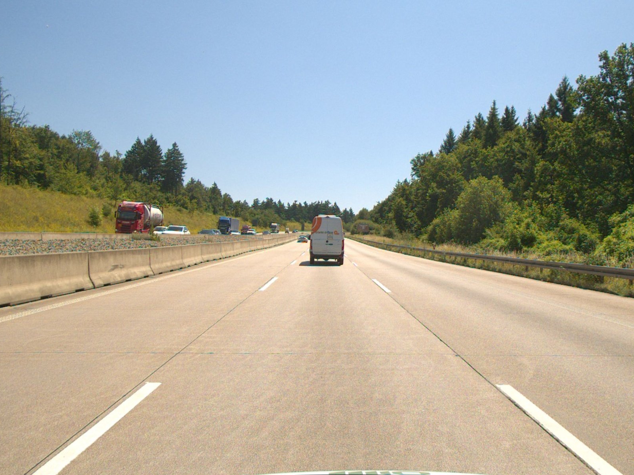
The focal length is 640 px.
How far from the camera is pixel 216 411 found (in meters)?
5.73

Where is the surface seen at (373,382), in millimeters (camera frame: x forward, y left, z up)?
(6781, -600, -1472)

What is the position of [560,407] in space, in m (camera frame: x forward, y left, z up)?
(5.78, -2.23, -1.49)

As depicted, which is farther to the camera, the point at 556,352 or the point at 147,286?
the point at 147,286

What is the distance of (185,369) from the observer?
7.52 meters

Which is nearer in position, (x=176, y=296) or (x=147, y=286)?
(x=176, y=296)

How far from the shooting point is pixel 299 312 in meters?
13.2

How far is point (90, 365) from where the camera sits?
7.71 metres

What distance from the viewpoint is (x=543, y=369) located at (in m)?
7.51

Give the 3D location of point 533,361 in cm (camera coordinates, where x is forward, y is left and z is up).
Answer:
(802, -275, -151)

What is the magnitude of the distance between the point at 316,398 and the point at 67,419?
2.19 m

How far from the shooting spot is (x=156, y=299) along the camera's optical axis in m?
15.6

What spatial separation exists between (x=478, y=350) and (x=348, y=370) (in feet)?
7.62

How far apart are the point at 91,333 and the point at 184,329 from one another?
4.71 feet

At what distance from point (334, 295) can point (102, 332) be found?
7.82 metres

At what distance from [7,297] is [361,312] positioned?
24.7ft

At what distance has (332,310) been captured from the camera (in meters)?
13.7

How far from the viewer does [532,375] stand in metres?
7.13

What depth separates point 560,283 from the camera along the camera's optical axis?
23.0 m

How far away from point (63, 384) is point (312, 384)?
2.58m

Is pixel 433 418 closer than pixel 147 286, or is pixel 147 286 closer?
pixel 433 418

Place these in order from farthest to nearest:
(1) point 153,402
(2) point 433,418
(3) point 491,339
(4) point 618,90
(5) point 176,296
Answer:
(4) point 618,90 → (5) point 176,296 → (3) point 491,339 → (1) point 153,402 → (2) point 433,418

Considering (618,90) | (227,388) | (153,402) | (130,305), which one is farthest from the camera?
(618,90)
